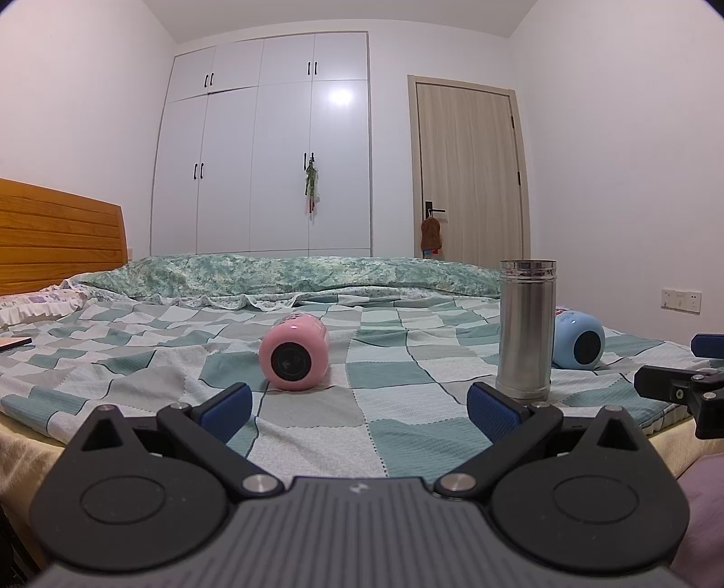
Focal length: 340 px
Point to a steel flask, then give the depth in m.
(x=525, y=329), 0.30 m

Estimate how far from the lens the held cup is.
No held cup visible

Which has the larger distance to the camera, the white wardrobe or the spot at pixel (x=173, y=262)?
The white wardrobe

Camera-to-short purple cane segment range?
No short purple cane segment in view

